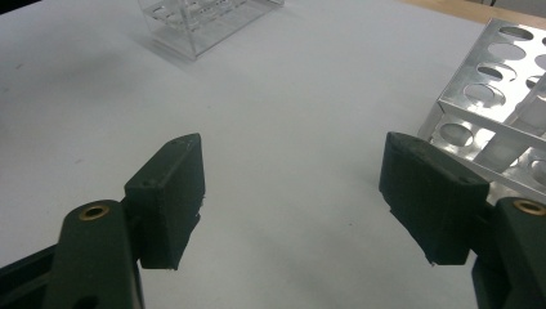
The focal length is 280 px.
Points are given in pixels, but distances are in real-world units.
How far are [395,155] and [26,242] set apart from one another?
22.6 centimetres

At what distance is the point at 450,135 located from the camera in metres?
0.151

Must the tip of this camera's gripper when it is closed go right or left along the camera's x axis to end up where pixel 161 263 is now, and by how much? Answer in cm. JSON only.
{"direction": "left", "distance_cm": 3.8}

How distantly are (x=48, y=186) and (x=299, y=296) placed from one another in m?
0.197

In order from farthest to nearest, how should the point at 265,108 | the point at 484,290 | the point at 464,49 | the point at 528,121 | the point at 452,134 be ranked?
the point at 464,49 → the point at 265,108 → the point at 452,134 → the point at 528,121 → the point at 484,290

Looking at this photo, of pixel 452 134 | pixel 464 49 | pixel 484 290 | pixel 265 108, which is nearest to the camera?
pixel 484 290

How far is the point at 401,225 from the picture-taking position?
0.177 metres

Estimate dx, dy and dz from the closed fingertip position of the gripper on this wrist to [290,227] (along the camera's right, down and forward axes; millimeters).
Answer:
(3, 40, 68)

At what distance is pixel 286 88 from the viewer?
10.41 inches

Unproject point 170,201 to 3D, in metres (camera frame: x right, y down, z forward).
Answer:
(-0.027, 0.012, 0.073)

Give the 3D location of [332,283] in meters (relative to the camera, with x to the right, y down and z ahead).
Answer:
(0.034, 0.074, 0.158)

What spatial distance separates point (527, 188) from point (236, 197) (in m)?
0.164

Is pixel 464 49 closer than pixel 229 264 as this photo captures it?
No

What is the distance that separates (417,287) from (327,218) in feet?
0.204

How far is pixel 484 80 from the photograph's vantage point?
14.9 centimetres

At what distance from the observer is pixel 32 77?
29.1 cm

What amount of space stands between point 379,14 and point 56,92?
1.208ft

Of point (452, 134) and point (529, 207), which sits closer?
point (529, 207)

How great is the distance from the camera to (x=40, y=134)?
240 mm

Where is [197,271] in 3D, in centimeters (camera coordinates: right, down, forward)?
(-4.5, 6.9, 16.6)

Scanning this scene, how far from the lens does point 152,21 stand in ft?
1.159

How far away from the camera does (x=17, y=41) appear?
338mm

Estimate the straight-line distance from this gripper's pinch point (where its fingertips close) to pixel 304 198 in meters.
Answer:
0.084

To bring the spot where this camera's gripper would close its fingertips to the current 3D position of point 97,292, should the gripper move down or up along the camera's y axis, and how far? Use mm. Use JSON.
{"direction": "down", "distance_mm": 17}

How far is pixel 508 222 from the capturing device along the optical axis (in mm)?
61

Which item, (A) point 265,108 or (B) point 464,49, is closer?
(A) point 265,108
